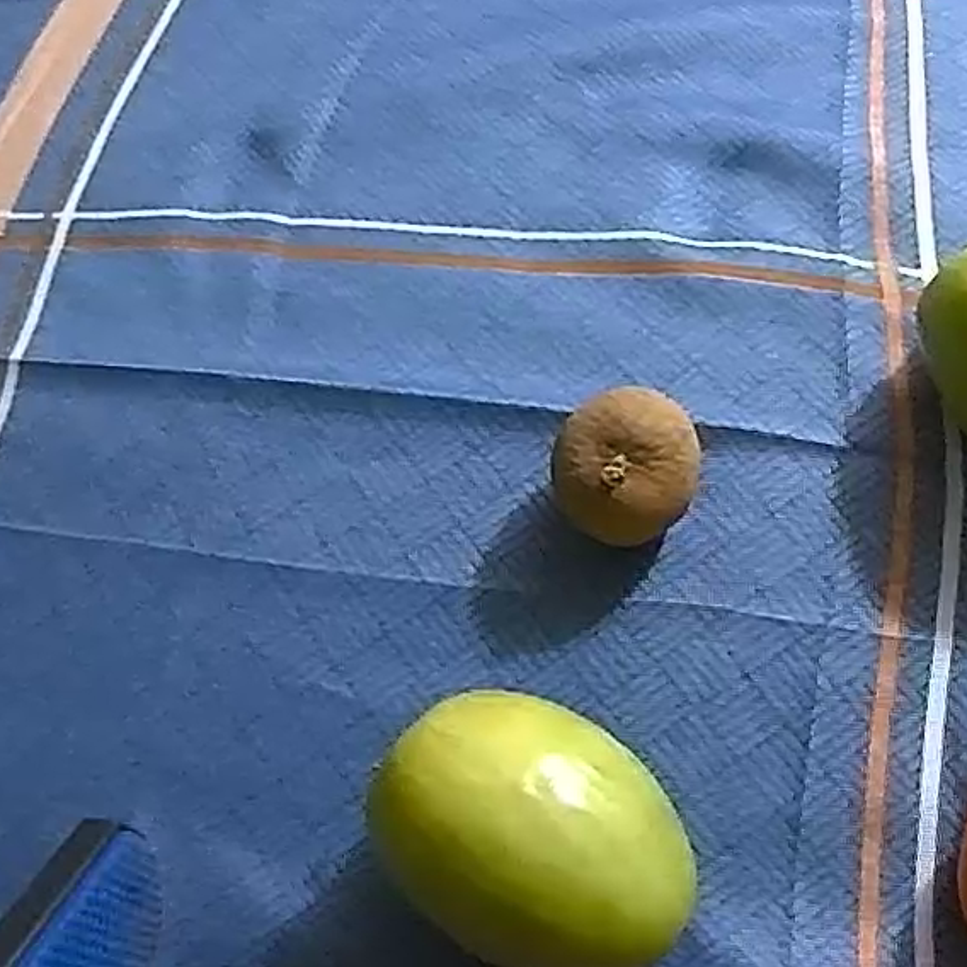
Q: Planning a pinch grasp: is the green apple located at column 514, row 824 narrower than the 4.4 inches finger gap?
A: yep
